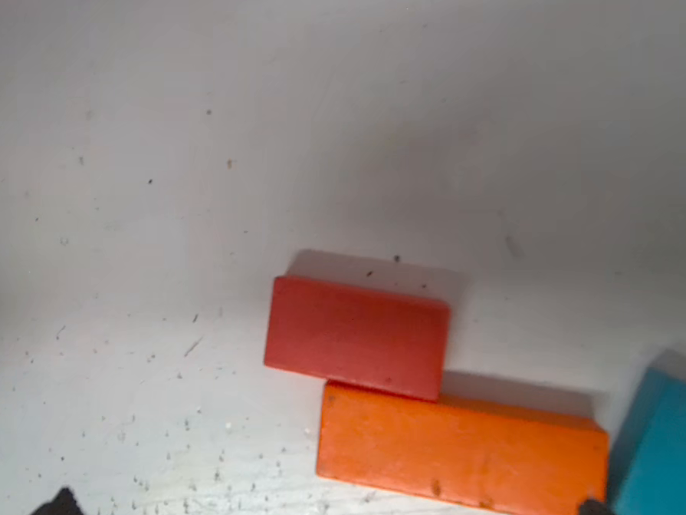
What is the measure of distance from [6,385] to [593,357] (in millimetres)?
223

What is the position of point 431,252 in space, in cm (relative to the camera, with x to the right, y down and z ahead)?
(3.0, -0.2, 18.4)

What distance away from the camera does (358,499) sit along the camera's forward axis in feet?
0.623

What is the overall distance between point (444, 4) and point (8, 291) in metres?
0.198

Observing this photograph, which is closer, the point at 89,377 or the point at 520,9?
the point at 520,9

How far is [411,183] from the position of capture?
0.184m

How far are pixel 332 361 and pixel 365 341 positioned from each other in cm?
1.3

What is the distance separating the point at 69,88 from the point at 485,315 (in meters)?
0.179

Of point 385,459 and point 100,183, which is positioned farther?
point 100,183

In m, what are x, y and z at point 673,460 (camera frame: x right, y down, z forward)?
(0.099, 0.056, 0.165)

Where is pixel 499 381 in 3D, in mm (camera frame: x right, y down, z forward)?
(53, 39, 183)

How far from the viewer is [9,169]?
0.201 meters

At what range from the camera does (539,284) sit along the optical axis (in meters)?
0.180

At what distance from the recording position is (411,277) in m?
0.185

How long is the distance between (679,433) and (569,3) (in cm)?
13.2

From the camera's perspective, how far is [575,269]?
0.179 m

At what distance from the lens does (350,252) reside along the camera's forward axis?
187 millimetres

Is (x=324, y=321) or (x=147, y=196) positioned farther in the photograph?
(x=147, y=196)

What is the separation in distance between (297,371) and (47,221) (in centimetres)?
11.7

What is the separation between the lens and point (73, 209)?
0.198 m

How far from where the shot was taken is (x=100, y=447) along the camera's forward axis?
0.200 metres
